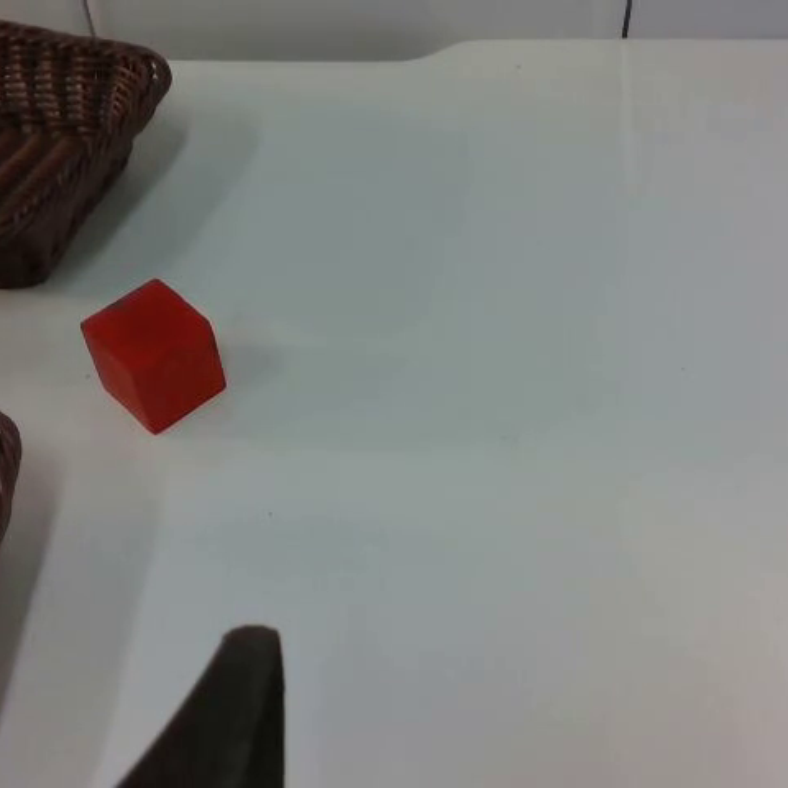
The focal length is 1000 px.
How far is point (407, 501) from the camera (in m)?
0.470
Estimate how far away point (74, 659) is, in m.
0.431
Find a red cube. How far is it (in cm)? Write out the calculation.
Pixel: (155, 353)
Edge pixels: (120, 300), (192, 409)
Apparent size = √((192 − 120)² + (409 − 300)²) = 131 px
Physical size ≈ 6.6 cm
Distance = focal length × physical size / apparent size = 1000 × 6.6 / 131 = 50.4 cm
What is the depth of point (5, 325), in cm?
57.3
